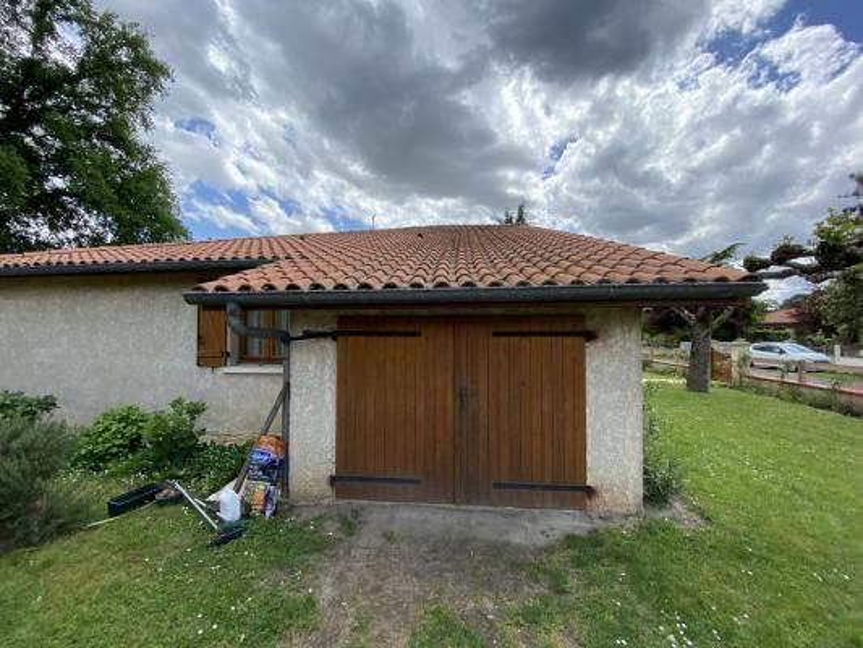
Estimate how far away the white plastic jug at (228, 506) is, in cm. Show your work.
Edge pixels: (229, 485), (229, 522)
Real size ≈ 35.9 cm
Size in pixels = 522 − 485 = 37 px
Focal length ≈ 370 px
Depth = focal length × real size ÷ size in pixels = 370 × 35.9 ÷ 37 = 359.0 cm
